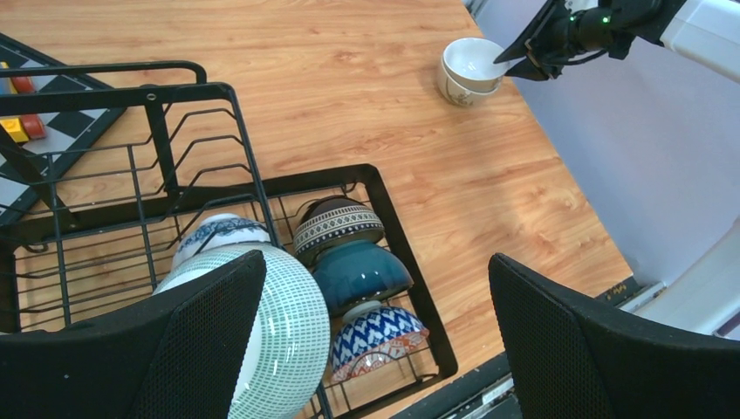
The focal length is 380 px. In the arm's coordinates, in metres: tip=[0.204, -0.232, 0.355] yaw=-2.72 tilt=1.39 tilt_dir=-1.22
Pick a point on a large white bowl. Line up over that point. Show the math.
Large white bowl: pixel (286, 355)
Going straight down, the gripper lands at: (328, 309)
Gap right in the image: about -0.022 m
Gap up in the image: about -0.027 m
Image right, in the arm's axes = (cos(yaw), sin(yaw)) = (cos(-2.72), sin(-2.72)) = (-0.912, -0.409)
Image up, in the arm's axes = (-sin(yaw), cos(yaw)) = (0.409, -0.912)
Move = gap right * image right + gap up * image up = -0.022 * (-0.912, -0.409) + (-0.027) * (0.409, -0.912) = (0.009, 0.034) m
New position = tip + move = (0.204, -0.232) + (0.009, 0.034) = (0.213, -0.198) m
Length of the move = sqrt(0.009^2 + 0.034^2) = 0.035 m
Lined up before the move (within 0.02 m)? 0.035 >= 0.02, so no
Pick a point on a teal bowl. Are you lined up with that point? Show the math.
Teal bowl: pixel (360, 274)
Going straight down, the gripper lands at: (328, 309)
Gap right in the image: about 0.058 m
Gap up in the image: about 0.075 m
Image right, in the arm's axes = (cos(yaw), sin(yaw)) = (cos(-2.72), sin(-2.72)) = (-0.912, -0.409)
Image up, in the arm's axes = (-sin(yaw), cos(yaw)) = (0.409, -0.912)
Move = gap right * image right + gap up * image up = 0.058 * (-0.912, -0.409) + 0.075 * (0.409, -0.912) = (-0.022, -0.092) m
New position = tip + move = (0.204, -0.232) + (-0.022, -0.092) = (0.182, -0.324) m
Length of the move = sqrt((-0.022)^2 + (-0.092)^2) = 0.095 m
Lined up (within 0.02 m)? 0.095 >= 0.02, so no
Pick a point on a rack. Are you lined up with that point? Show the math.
Rack: pixel (88, 248)
Going straight down, the gripper lands at: (328, 309)
Gap right in the image: about -0.226 m
Gap up in the image: about 0.107 m
Image right, in the arm's axes = (cos(yaw), sin(yaw)) = (cos(-2.72), sin(-2.72)) = (-0.912, -0.409)
Image up, in the arm's axes = (-sin(yaw), cos(yaw)) = (0.409, -0.912)
Move = gap right * image right + gap up * image up = -0.226 * (-0.912, -0.409) + 0.107 * (0.409, -0.912) = (0.250, -0.005) m
New position = tip + move = (0.204, -0.232) + (0.250, -0.005) = (0.454, -0.237) m
Length of the move = sqrt(0.250^2 + (-0.005)^2) = 0.250 m
Lined up (within 0.02 m)? 0.250 >= 0.02, so no
